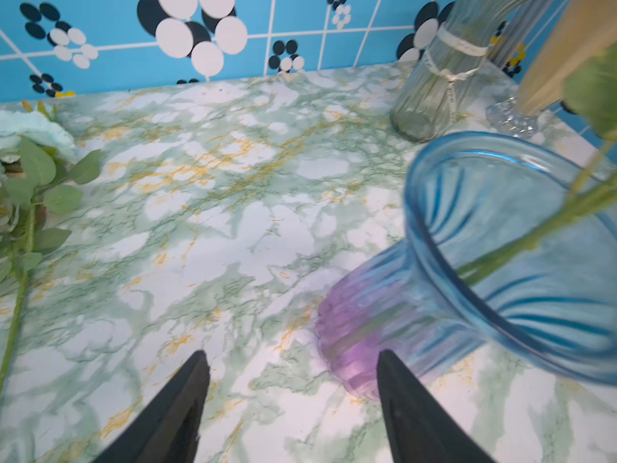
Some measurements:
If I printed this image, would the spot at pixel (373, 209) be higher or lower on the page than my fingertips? higher
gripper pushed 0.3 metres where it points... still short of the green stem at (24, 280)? no
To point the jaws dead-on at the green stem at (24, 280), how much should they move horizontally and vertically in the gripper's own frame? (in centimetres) left: 27.6, down: 9.0
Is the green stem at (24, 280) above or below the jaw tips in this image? above
